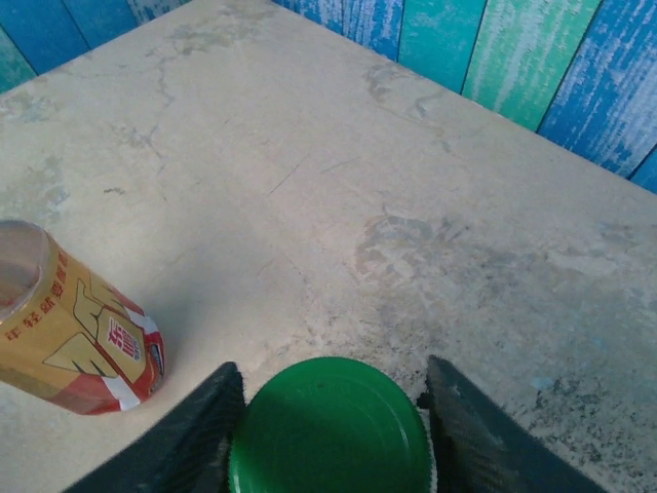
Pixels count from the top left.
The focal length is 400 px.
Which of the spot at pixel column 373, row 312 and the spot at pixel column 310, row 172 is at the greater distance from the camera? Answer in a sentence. Of the spot at pixel column 373, row 312 and the spot at pixel column 310, row 172, the one with the larger depth is the spot at pixel column 310, row 172.
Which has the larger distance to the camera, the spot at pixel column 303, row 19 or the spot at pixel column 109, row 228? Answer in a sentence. Between the spot at pixel column 303, row 19 and the spot at pixel column 109, row 228, the object deeper in the scene is the spot at pixel column 303, row 19.
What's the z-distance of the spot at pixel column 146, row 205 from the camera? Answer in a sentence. Along the camera's viewing axis, the spot at pixel column 146, row 205 is 379 mm out.
